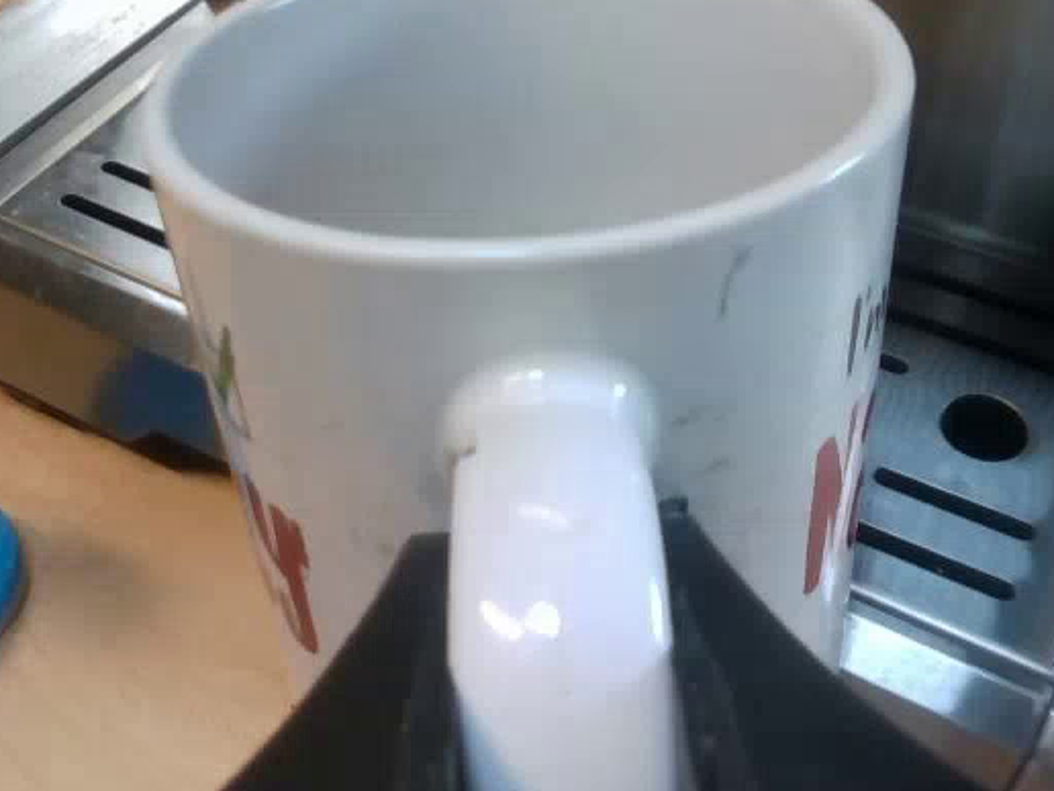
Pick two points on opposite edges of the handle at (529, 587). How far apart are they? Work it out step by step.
Physical span ≈ 1.7 cm
Opposite edges: (445, 597), (666, 571)
Span in pixels = √((666 - 445)² + (597 - 571)²) = 223 px
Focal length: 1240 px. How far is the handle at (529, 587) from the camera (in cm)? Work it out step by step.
Depth = focal length × physical span / span in pixels = 1240 × 1.7 / 223 = 9.5 cm
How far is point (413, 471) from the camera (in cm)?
11.6
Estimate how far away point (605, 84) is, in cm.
16.9
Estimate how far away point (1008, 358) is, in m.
0.302
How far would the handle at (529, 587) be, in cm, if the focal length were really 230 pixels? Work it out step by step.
Depth = focal length × physical span / span in pixels = 230 × 1.7 / 223 = 1.8 cm
